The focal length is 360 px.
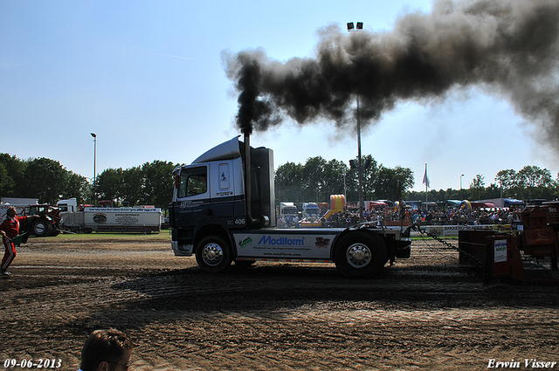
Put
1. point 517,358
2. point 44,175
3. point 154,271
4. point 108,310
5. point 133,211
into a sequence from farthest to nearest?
point 44,175 > point 133,211 > point 154,271 > point 108,310 > point 517,358

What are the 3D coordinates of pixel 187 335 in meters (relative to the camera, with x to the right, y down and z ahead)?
(-1.16, 1.90, 4.49)

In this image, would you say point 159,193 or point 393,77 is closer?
point 393,77

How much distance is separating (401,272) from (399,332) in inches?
188

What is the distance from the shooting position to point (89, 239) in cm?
2303

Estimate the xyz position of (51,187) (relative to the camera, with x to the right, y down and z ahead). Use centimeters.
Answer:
(-4990, 38, 7794)

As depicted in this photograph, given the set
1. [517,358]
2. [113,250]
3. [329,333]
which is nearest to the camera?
[517,358]

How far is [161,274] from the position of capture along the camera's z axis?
9203 millimetres

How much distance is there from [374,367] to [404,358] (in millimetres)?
415

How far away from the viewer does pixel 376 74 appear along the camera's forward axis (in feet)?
41.2

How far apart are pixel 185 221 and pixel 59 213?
81.5 feet

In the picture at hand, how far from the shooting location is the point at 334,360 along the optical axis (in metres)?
3.69

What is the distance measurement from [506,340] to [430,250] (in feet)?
36.3

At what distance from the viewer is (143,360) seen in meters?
3.77

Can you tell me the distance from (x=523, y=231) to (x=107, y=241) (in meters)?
21.2

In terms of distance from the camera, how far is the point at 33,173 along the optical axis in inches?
3024

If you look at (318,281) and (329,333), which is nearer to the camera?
(329,333)

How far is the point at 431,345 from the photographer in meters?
4.05

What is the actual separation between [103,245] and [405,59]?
54.8 feet

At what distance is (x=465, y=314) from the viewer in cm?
517

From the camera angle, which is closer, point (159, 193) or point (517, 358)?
point (517, 358)

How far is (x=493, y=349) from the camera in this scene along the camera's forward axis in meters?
3.90

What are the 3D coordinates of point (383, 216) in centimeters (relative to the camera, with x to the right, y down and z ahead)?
(882, 258, 3002)
